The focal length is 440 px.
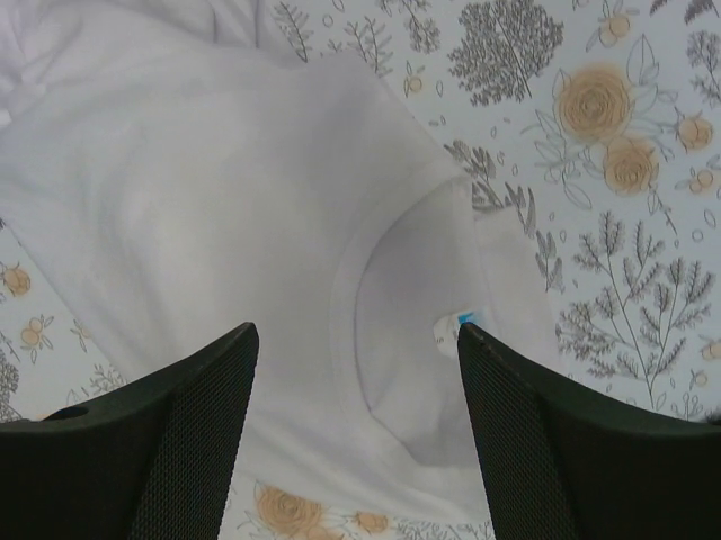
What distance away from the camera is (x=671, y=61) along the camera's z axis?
0.240m

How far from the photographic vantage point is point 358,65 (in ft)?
0.835

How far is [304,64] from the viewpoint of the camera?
0.257 metres

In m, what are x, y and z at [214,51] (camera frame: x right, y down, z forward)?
(-0.085, -0.131, 0.256)

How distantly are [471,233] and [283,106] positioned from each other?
13.4 centimetres

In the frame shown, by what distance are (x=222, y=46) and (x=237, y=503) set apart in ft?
0.965

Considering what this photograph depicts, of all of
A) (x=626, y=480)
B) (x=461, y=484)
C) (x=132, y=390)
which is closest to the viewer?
(x=626, y=480)

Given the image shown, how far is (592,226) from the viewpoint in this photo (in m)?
0.255

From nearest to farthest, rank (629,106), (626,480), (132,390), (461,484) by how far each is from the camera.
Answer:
(626,480) → (132,390) → (629,106) → (461,484)

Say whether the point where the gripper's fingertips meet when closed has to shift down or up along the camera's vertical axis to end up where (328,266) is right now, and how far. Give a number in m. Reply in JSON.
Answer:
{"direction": "up", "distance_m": 0.025}

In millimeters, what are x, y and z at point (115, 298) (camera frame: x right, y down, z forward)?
(-161, 16, 288)

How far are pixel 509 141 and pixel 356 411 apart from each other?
0.189 metres

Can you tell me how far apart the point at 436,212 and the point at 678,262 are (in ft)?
0.469

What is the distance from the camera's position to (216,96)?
0.848 feet

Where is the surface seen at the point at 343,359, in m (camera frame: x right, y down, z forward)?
(-0.011, 0.053, 0.280)

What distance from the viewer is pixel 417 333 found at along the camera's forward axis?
0.896 feet

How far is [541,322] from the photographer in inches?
10.45

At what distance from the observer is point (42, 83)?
265 millimetres

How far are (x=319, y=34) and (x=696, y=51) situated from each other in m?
0.208

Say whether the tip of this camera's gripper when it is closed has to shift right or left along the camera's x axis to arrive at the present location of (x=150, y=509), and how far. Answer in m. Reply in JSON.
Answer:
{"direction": "left", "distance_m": 0.035}

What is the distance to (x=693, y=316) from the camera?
25.7cm

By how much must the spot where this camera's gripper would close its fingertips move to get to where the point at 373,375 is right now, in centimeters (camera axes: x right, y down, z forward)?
(0.9, 4.4, 13.0)

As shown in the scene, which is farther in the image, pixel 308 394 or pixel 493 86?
pixel 308 394

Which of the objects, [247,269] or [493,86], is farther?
[247,269]

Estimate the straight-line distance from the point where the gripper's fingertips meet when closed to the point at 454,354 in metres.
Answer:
0.141

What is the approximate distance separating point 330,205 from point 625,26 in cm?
19.0

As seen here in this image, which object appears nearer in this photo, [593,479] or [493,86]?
[593,479]
